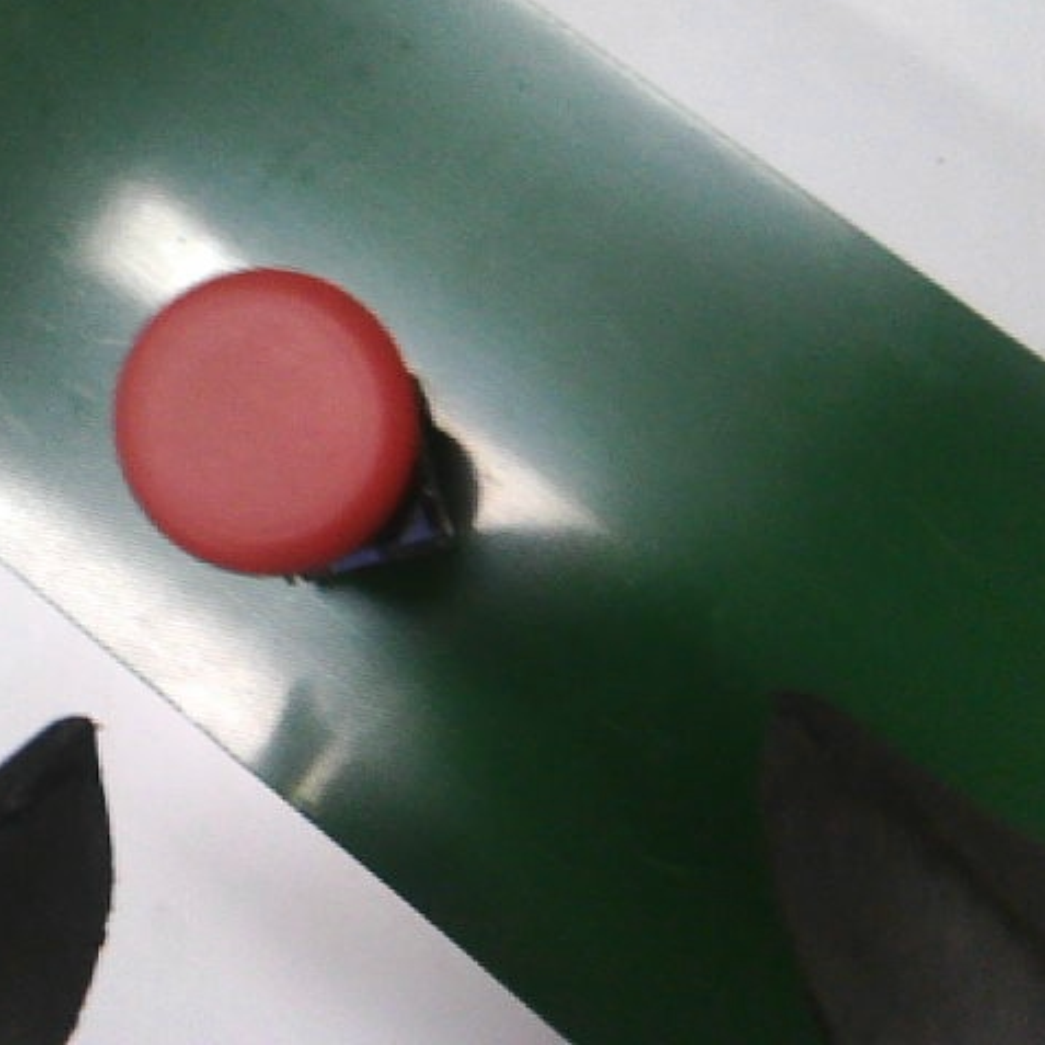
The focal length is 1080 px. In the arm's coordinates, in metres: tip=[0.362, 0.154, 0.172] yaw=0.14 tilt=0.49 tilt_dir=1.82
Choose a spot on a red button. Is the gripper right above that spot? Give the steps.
Red button: at (268, 421)
Where the gripper would land: (477, 726)
Gap right in the image ≈ -0.019 m
Gap up in the image ≈ 0.041 m
Image right, in the arm's axes = (cos(yaw), sin(yaw)) = (cos(0.14), sin(0.14)) = (0.990, 0.140)
Image up, in the arm's axes = (-sin(yaw), cos(yaw)) = (-0.140, 0.990)
Move = gap right × image right + gap up × image up = -0.019 × (0.990, 0.140) + 0.041 × (-0.140, 0.990) = (-0.025, 0.038) m
Target = tip + move = (0.362, 0.154) + (-0.025, 0.038) = (0.337, 0.192) m
Length of the move = √((-0.025)² + 0.038²) = 0.045 m
Lined up (within 0.02 m)? 0.045 ≥ 0.02, so no
